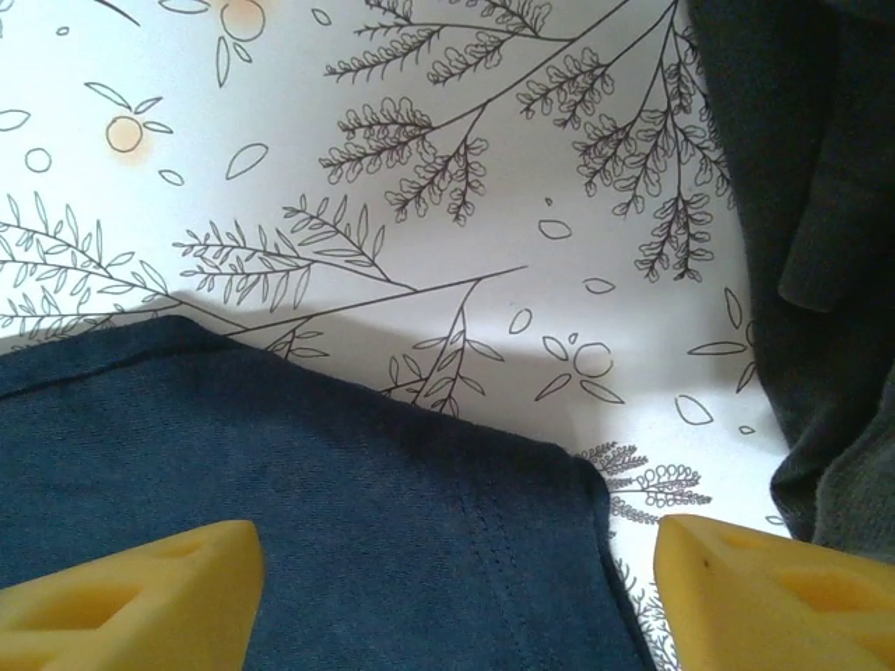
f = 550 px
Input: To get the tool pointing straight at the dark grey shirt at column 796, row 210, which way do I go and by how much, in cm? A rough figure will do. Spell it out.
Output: Right by six centimetres / up by five centimetres.
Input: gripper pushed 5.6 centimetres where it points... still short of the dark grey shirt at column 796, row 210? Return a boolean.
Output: False
